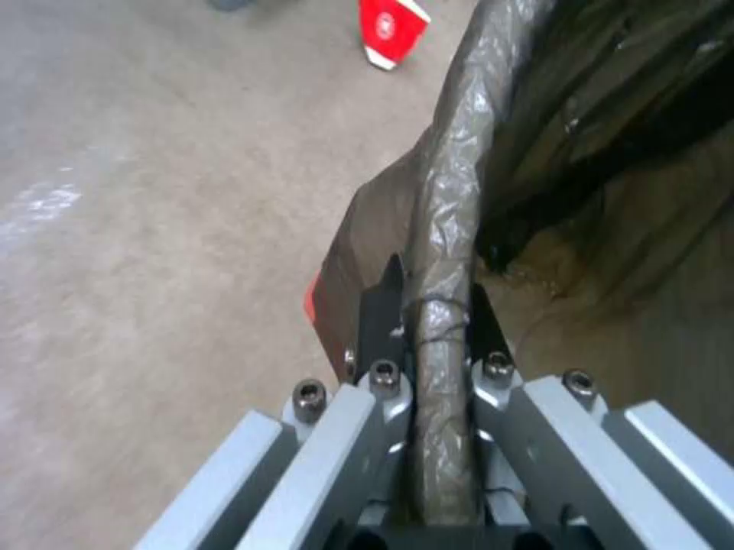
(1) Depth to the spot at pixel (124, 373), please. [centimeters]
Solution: 39.5
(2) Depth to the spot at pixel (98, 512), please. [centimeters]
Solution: 34.7
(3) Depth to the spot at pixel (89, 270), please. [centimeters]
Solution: 42.1
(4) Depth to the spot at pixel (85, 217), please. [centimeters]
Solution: 44.2
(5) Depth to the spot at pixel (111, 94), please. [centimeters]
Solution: 53.9
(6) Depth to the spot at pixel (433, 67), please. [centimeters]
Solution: 88.8
